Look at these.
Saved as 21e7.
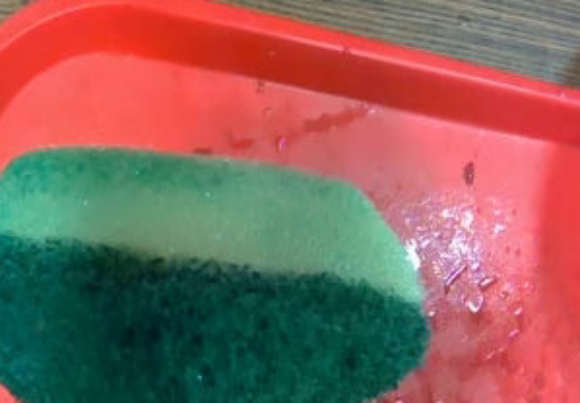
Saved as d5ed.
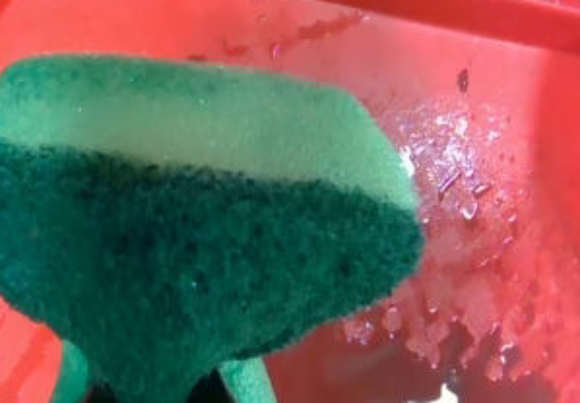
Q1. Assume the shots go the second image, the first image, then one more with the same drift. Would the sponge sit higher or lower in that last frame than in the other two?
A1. lower

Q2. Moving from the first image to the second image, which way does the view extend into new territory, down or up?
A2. down

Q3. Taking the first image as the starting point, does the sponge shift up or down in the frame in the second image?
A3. up

